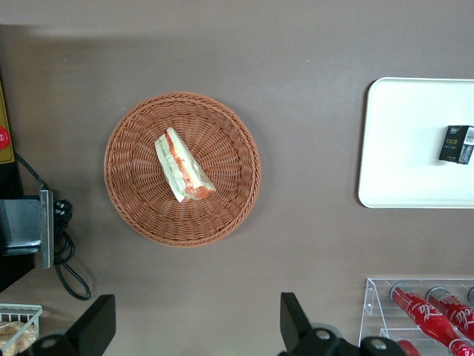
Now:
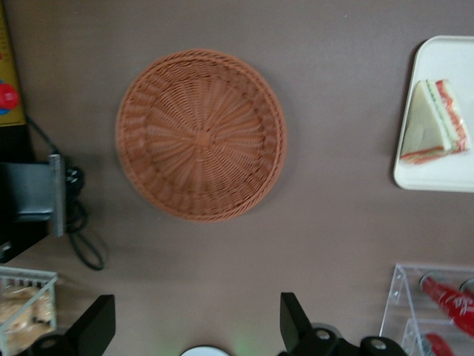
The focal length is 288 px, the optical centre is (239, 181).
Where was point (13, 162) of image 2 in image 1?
[3, 198]
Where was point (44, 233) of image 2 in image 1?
[31, 266]
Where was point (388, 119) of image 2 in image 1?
[350, 147]
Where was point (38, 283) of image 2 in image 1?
[23, 317]
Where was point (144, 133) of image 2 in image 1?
[130, 167]
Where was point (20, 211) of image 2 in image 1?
[9, 245]
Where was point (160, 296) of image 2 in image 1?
[147, 322]
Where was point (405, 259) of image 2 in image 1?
[375, 273]
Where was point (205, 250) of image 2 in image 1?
[190, 274]
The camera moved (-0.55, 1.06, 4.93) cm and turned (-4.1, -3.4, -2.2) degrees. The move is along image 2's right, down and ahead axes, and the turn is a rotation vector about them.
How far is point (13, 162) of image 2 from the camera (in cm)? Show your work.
In image 1: (3, 198)
Lens distortion: small
With the camera's turn undone = (3, 198) rotated by (4.1, 3.4, 2.2) degrees = (30, 169)
Parallax in x = 30 − 13 = 17 px
Pixels from centre = 30 − 239 = -209 px
Depth = (focal length × move right − pixels from centre × move ahead) ÷ parallax = (288 × (-0.55) − (-209) × 4.93) ÷ 17 = (-158.4 − (-1030.37)) ÷ 17 = 871.97 ÷ 17 = 51.3 cm
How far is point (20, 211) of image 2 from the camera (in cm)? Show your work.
In image 1: (9, 245)
Lens distortion: small
With the camera's turn undone = (9, 245) rotated by (4.1, 3.4, 2.2) degrees = (36, 213)
Parallax in x = 36 − 20 = 16 px
Pixels from centre = 36 − 239 = -203 px
Depth = (focal length × move right − pixels from centre × move ahead) ÷ parallax = (288 × (-0.55) − (-203) × 4.93) ÷ 16 = (-158.4 − (-1000.79)) ÷ 16 = 842.39 ÷ 16 = 52.6 cm
